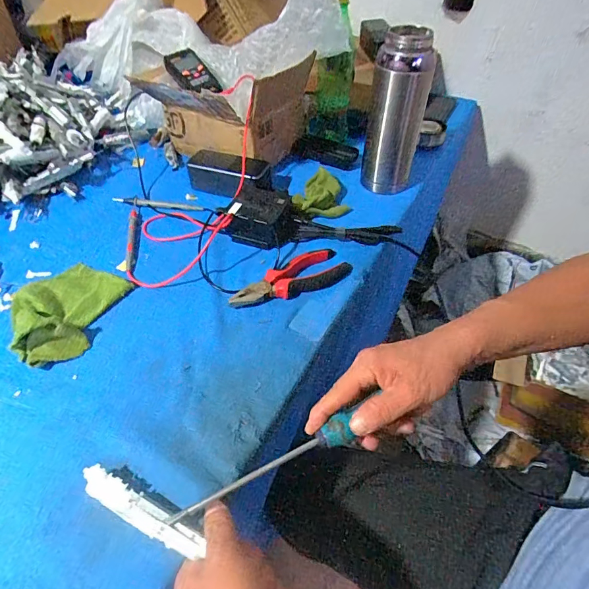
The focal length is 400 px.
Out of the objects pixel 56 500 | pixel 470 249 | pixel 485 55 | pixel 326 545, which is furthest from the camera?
pixel 470 249

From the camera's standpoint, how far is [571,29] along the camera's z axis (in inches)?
29.29

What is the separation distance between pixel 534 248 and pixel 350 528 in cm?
86.8

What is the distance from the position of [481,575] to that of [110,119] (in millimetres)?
909

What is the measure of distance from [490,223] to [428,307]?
0.269 metres

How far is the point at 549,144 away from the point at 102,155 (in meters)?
0.937

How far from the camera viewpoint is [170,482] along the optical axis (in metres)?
0.349

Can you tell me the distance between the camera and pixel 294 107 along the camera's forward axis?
0.631 metres

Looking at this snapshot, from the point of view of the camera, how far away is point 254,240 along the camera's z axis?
1.839ft

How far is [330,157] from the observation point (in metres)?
0.694

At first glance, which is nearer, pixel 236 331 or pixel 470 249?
pixel 236 331

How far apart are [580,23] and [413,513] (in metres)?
0.923

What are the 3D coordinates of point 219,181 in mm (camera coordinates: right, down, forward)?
(-118, -176, 616)

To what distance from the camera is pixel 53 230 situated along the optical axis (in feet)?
1.926

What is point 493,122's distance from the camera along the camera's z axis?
2.931 feet

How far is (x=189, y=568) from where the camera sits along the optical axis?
29.7cm

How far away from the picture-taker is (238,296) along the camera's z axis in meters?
0.477

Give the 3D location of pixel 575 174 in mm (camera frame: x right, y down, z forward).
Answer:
(655, -279, 921)

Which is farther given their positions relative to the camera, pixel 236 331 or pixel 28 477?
pixel 236 331

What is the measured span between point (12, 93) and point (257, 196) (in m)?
0.497

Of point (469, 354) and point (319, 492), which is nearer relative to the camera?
point (469, 354)

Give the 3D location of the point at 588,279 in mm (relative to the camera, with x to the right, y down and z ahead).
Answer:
(270, -14, 364)

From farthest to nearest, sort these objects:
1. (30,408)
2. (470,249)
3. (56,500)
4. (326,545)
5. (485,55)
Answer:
1. (470,249)
2. (485,55)
3. (326,545)
4. (30,408)
5. (56,500)
